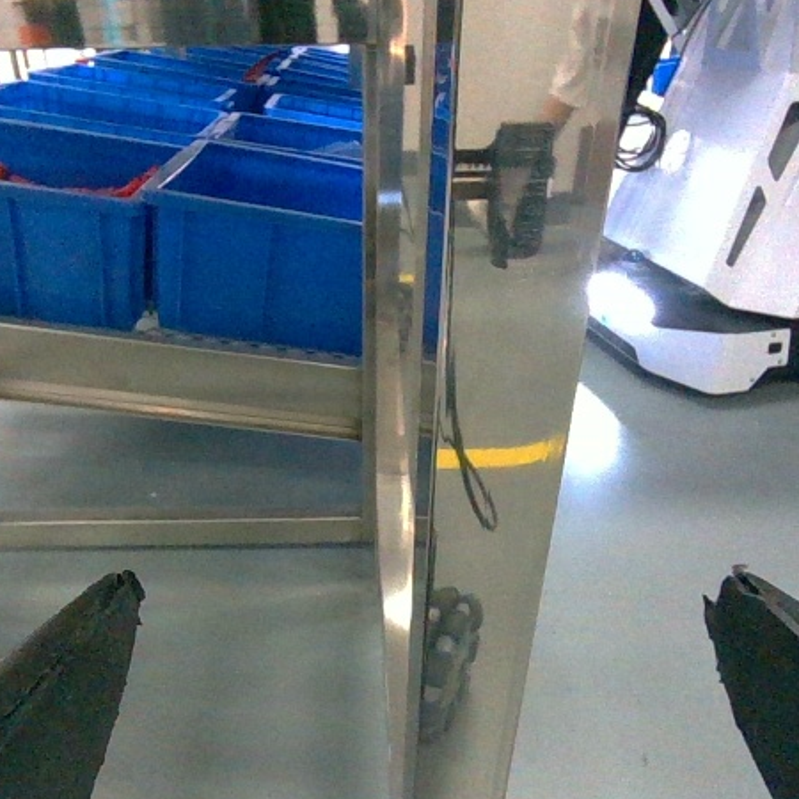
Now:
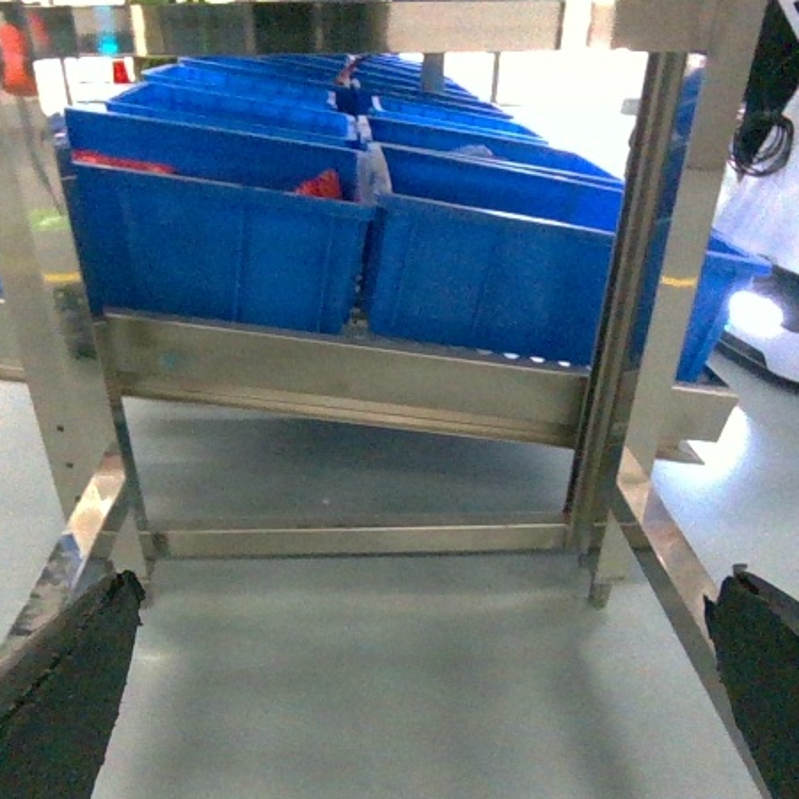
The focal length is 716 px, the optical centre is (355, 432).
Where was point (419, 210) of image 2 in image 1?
[189, 206]
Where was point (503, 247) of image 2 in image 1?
[277, 242]
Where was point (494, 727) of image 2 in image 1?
[245, 715]
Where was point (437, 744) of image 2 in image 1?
[183, 732]
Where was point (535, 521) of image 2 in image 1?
[335, 514]
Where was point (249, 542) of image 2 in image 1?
[51, 534]
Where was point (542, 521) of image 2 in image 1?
[342, 514]
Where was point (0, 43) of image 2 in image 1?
out of view
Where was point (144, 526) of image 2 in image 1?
out of view
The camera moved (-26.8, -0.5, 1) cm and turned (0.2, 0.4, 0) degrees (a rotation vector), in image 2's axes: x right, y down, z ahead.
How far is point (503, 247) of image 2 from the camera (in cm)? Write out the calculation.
Match in image 1: (277, 242)
Lens distortion: small
Corrected for the turn = (277, 242) rotated by (-0.2, -0.4, 0) degrees = (272, 245)
Shift in x = 272 − 503 = -231 px
Pixels from centre = 272 − 355 = -83 px
Depth = (focal length × move right − pixels from centre × move ahead) ÷ shift = (716 × (-26.8) − (-83) × 1) ÷ (-231) = (-19188.8 − (-83)) ÷ (-231) = -19105.8 ÷ (-231) = 82.7 cm
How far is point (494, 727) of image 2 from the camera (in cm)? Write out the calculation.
Match in image 1: (245, 715)
Lens distortion: small
Corrected for the turn = (245, 715) rotated by (-0.2, -0.4, 0) degrees = (240, 718)
Shift in x = 240 − 494 = -254 px
Pixels from centre = 240 − 355 = -115 px
Depth = (focal length × move right − pixels from centre × move ahead) ÷ shift = (716 × (-26.8) − (-115) × 1) ÷ (-254) = (-19188.8 − (-115)) ÷ (-254) = -19073.8 ÷ (-254) = 75.1 cm
